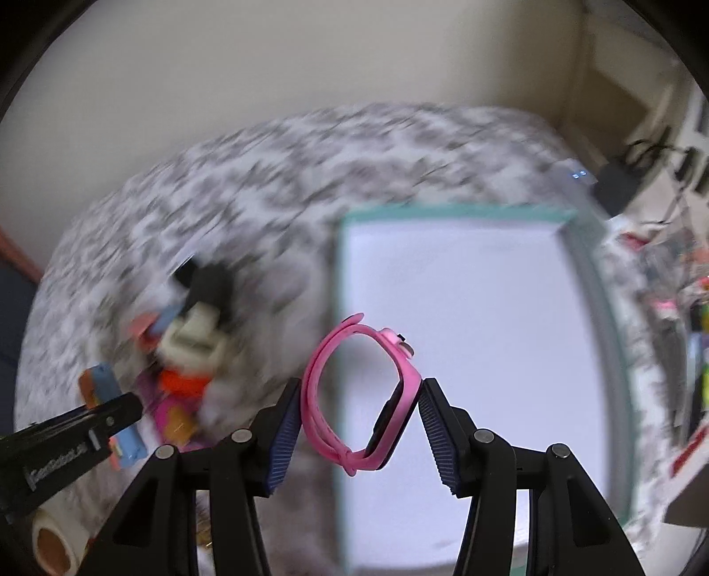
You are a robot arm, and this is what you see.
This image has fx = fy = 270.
Tell me how much more distant the spot at (504, 153) is than the spot at (298, 259). Tell me briefly.
Answer:
It's 3.9 cm farther away.
Okay, the spot at (184, 433) versus the spot at (294, 310): which one's closer to the camera? Tell me briefly.
Answer:
It looks like the spot at (184, 433) is nearer.
From the camera's point of view, which is nearer: the spot at (192, 216) or the spot at (220, 131)? Tell me briefly.
Answer:
The spot at (192, 216) is the nearer one.
I'd like the distance from the camera to the spot at (458, 167). Tell me briefly.
Answer:
About 27.0 cm.
What is the distance between the spot at (184, 433) and the spot at (298, 259), measured point to point? Tell me briefly.
Answer:
roughly 17.6 cm
What's the straight distance from the spot at (192, 216) over to the spot at (294, 310)? Tell me briefly.
Answer:
The distance is about 21.6 cm.
